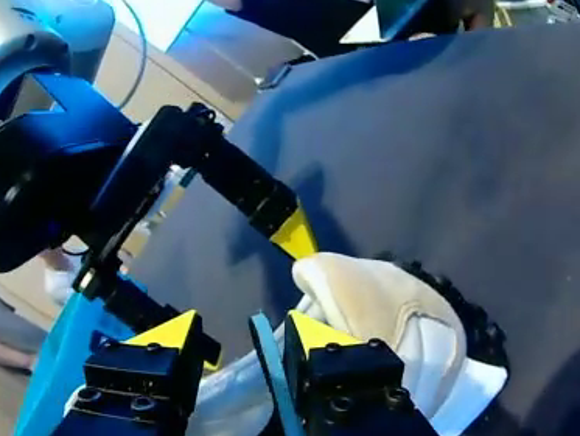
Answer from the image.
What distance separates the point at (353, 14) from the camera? 111.1 centimeters
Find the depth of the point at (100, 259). 16.7 centimeters
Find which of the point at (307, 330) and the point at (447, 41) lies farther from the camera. The point at (447, 41)
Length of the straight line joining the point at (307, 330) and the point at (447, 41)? 38.8 centimeters
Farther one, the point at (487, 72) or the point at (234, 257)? The point at (234, 257)
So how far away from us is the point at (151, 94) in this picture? 194.0 centimeters
